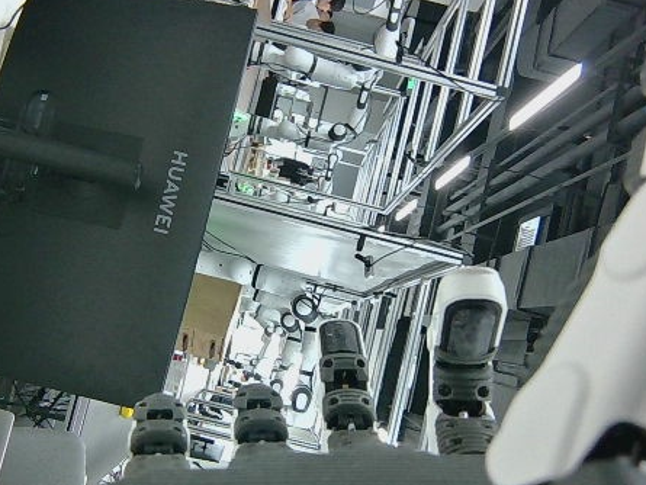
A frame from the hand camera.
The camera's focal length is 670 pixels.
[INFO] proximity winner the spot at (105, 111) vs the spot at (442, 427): spot at (442, 427)
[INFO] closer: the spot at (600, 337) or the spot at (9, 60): spot at (600, 337)
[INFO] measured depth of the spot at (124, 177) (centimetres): 76.2
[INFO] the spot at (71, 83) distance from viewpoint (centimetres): 84.8
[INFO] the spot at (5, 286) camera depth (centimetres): 79.9
